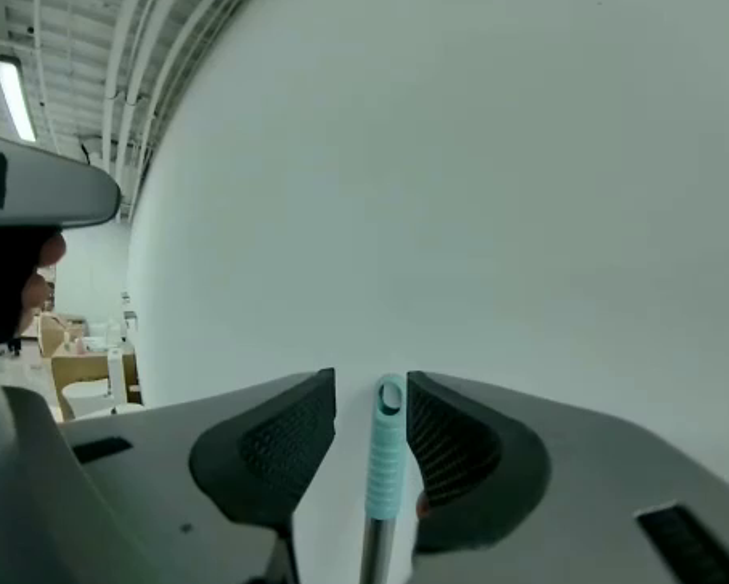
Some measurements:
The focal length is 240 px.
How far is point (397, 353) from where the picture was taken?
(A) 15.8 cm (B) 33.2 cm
A
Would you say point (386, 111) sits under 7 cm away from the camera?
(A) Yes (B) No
B
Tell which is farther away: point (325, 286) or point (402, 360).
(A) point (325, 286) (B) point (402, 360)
A
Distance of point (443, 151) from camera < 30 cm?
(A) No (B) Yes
B
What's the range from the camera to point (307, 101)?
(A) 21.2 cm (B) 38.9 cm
A
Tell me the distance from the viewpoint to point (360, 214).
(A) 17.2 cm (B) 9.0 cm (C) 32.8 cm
A
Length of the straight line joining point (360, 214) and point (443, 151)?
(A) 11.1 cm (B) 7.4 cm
B
